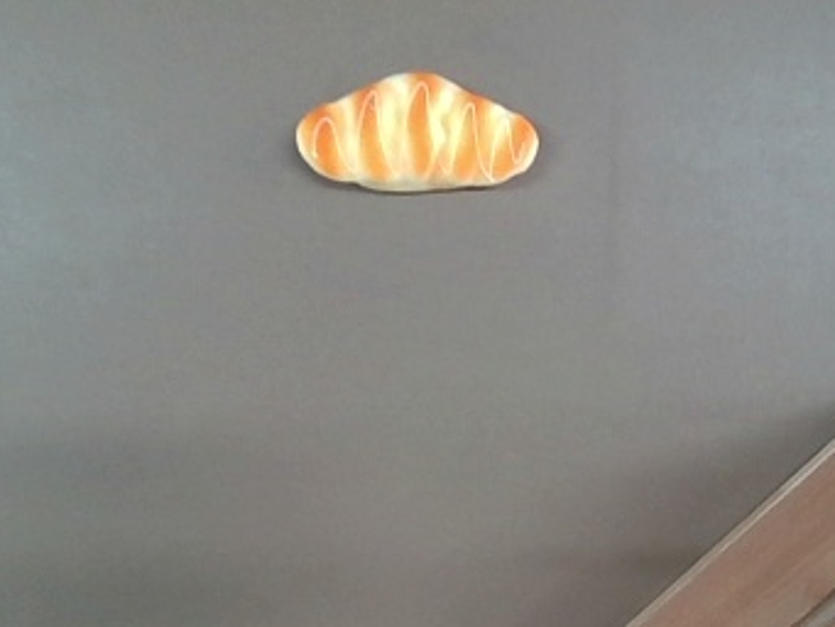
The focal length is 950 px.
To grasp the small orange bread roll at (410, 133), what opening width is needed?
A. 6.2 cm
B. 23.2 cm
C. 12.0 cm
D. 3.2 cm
A

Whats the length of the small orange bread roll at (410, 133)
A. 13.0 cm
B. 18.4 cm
A

